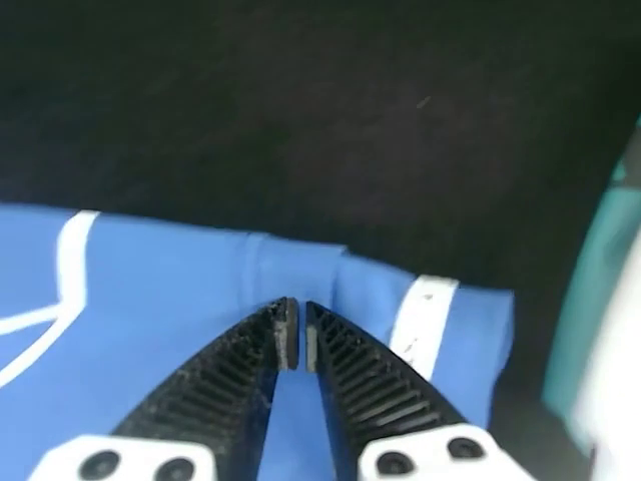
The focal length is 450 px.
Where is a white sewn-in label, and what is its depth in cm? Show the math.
Pixel: (422, 316)
Opposite edges: (397, 317), (443, 330)
Size in the image = sqrt((443 - 397)^2 + (330 - 317)^2) = 48 px
Actual size: about 1.4 cm
Depth = focal length * actual size / size in the image = 450 * 1.4 / 48 = 13.1 cm
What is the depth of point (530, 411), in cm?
15.3
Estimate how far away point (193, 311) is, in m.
0.133
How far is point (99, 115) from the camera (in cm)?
14.2
